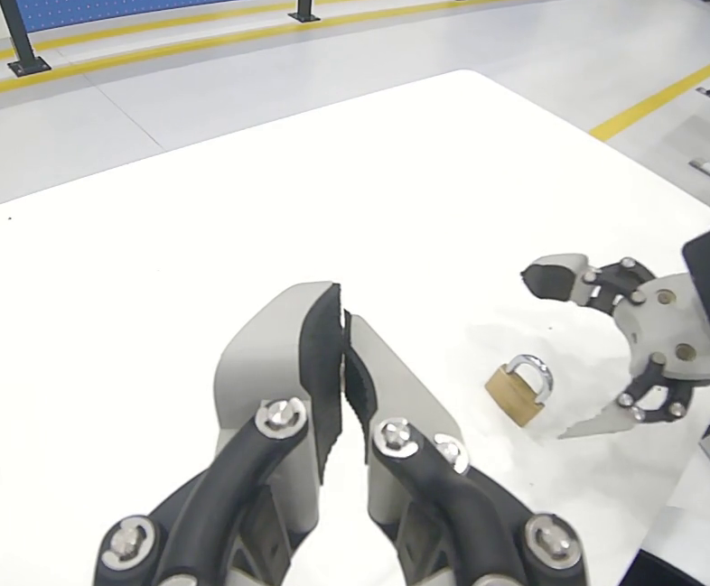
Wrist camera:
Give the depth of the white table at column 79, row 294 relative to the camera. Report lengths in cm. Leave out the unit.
36.7
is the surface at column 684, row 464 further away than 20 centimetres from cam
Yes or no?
Yes.
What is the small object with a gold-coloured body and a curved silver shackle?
It is a padlock.
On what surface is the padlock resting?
The padlock is resting on a white tabletop.
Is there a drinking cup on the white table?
No, there is no drinking cup on the white table.
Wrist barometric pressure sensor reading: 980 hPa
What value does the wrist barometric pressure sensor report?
The wrist barometric pressure sensor reports 980 hPa.
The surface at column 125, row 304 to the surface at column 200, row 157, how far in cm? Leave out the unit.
22.5
